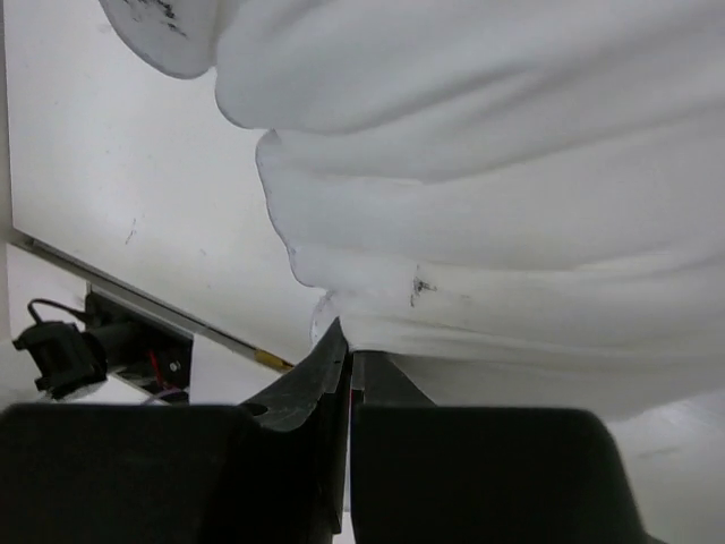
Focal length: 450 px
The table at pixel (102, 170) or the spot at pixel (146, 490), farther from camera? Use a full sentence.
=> Comparing how far the table at pixel (102, 170) and the spot at pixel (146, 490) are from the camera, the farther is the table at pixel (102, 170).
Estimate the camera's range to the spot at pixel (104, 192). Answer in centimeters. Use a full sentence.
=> The spot at pixel (104, 192) is at a depth of 56.6 centimeters.
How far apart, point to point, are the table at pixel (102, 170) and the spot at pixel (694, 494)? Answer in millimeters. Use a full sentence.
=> The estimated distance from the spot at pixel (694, 494) to the table at pixel (102, 170) is 704 millimeters.
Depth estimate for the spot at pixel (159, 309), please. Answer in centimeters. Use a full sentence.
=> Looking through the camera, the spot at pixel (159, 309) is about 57.0 centimeters away.
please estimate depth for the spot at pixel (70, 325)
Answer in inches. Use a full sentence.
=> Looking through the camera, the spot at pixel (70, 325) is about 19.8 inches away.
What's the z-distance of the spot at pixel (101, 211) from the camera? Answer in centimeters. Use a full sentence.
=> The range from the camera to the spot at pixel (101, 211) is 57.8 centimeters.
